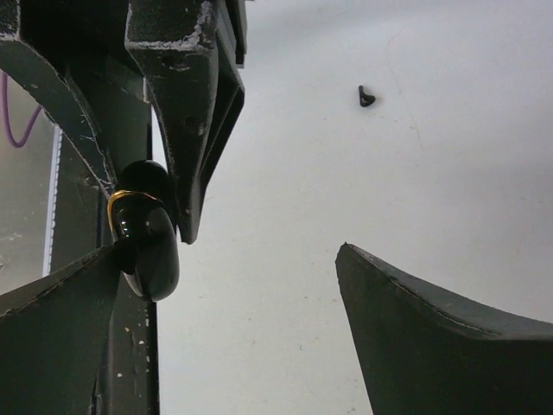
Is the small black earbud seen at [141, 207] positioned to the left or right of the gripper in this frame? Left.
